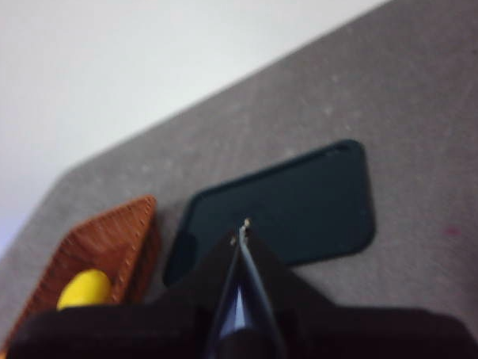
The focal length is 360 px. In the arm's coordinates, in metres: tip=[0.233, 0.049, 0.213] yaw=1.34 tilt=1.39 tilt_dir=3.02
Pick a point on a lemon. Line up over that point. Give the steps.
Lemon: at (88, 288)
Going straight down, the gripper lands: below the picture
Error right in the picture ≈ -0.291 m
Error up in the picture ≈ 0.196 m
Picture right, in the arm's axes = (cos(yaw), sin(yaw)) = (cos(1.34), sin(1.34)) = (0.229, 0.973)
Picture up, in the arm's axes = (-sin(yaw), cos(yaw)) = (-0.973, 0.229)
Move = error right × picture right + error up × picture up = -0.291 × (0.229, 0.973) + 0.196 × (-0.973, 0.229) = (-0.257, -0.238) m
New position = tip + move = (0.233, 0.049) + (-0.257, -0.238) = (-0.024, -0.189) m
Length of the move = √((-0.257)² + (-0.238)²) = 0.350 m
Already lined up (within 0.02 m)? 0.350 ≥ 0.02, so no
